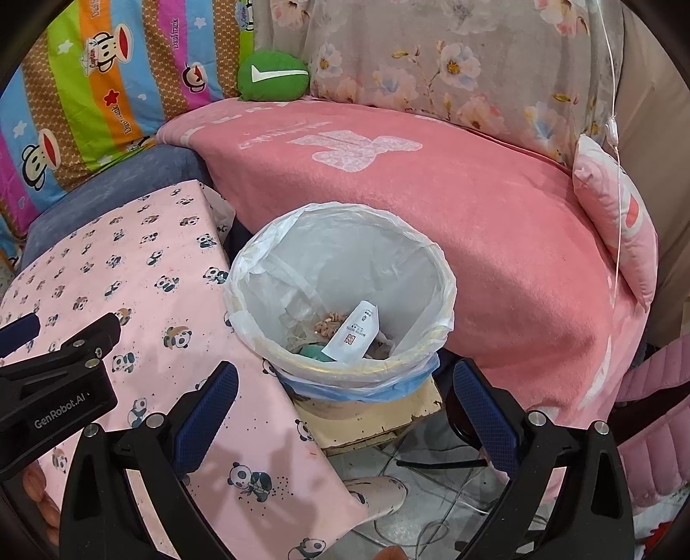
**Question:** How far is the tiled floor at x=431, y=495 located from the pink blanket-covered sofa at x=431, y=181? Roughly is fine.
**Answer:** 93 centimeters

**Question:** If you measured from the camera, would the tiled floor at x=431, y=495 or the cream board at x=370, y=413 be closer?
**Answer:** The cream board

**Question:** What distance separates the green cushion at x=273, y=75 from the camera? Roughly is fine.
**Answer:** 91 centimeters

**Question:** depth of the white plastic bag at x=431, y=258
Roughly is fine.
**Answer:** 32 centimeters

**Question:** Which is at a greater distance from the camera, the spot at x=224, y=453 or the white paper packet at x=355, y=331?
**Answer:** The white paper packet at x=355, y=331

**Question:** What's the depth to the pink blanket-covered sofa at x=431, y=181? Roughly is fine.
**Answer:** 41 centimeters

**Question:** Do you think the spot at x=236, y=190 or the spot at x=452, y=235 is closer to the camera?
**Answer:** The spot at x=452, y=235

